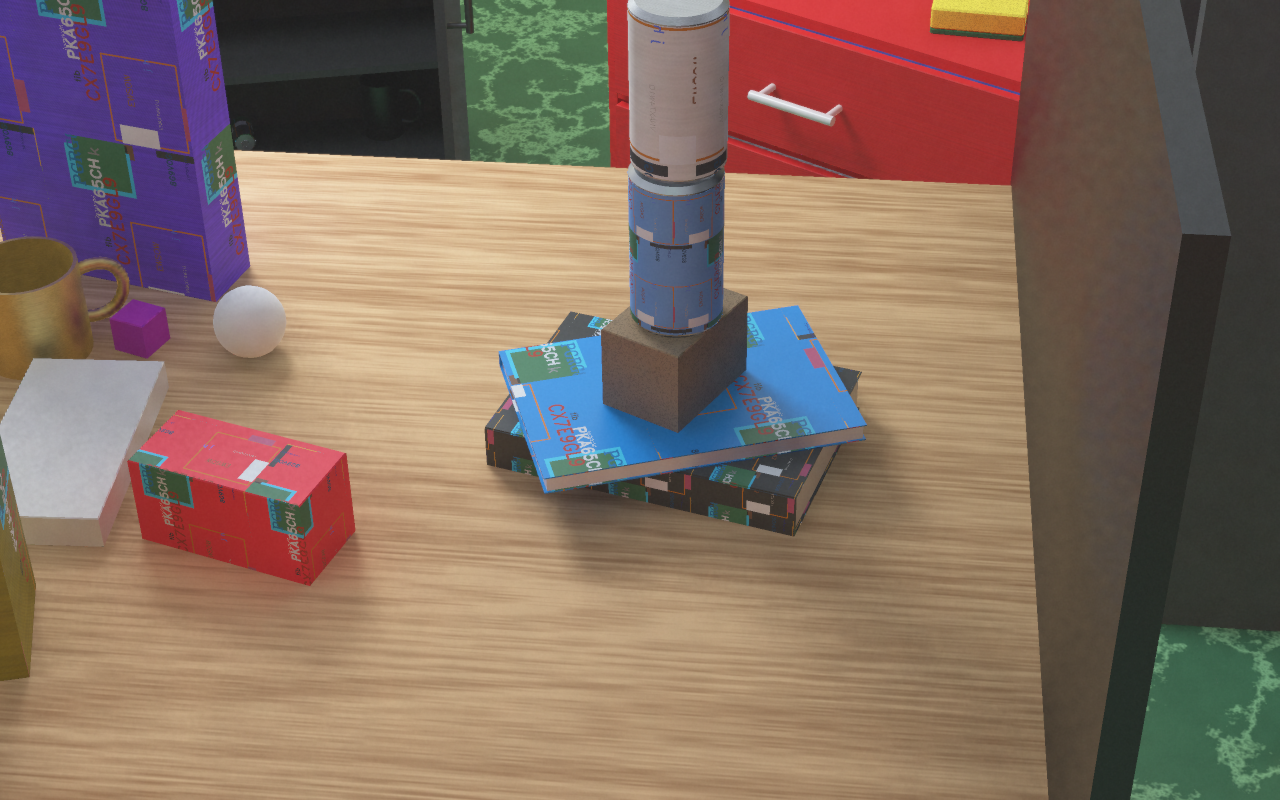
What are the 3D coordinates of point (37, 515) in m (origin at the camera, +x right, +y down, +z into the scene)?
(-0.420, 0.080, 1.467)

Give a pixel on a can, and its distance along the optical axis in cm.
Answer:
(678, 88), 136.3 cm

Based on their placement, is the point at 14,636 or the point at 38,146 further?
the point at 38,146

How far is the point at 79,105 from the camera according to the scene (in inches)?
65.38

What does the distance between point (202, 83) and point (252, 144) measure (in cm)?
174.8

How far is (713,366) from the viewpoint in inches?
59.48

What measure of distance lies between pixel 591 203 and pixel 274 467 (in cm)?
51.4

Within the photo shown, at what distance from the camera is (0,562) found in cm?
131.4

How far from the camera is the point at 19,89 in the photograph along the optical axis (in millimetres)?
1673

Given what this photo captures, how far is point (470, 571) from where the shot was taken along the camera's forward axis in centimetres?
145.3

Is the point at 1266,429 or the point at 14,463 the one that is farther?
the point at 1266,429

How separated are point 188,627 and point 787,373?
46.9 cm

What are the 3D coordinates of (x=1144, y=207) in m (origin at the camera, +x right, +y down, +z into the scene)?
(0.239, -0.091, 0.999)

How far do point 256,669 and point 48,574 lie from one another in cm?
18.6

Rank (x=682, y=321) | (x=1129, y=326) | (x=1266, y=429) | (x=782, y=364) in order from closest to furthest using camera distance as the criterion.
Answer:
(x=1129, y=326) → (x=682, y=321) → (x=782, y=364) → (x=1266, y=429)

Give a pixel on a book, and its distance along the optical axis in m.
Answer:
(730, 429), 1.502 m

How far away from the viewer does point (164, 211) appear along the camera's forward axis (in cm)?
169.3

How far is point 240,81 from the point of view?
317.1 cm

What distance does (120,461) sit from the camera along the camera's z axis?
151.6 cm
